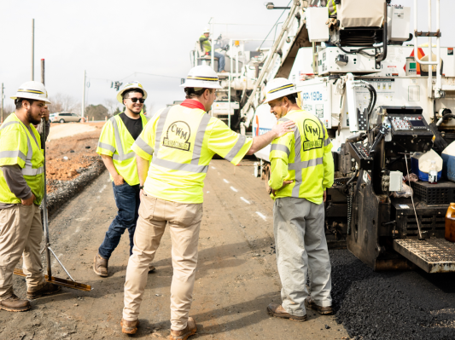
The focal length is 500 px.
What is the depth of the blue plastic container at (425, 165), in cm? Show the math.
Endpoints: (411, 165), (443, 165)
True span ≈ 33.0 cm
Span in pixels = 443 - 411 = 32 px
Distance from the camera = focal length · true span / span in pixels = 500 · 33.0 / 32 = 515.6 cm
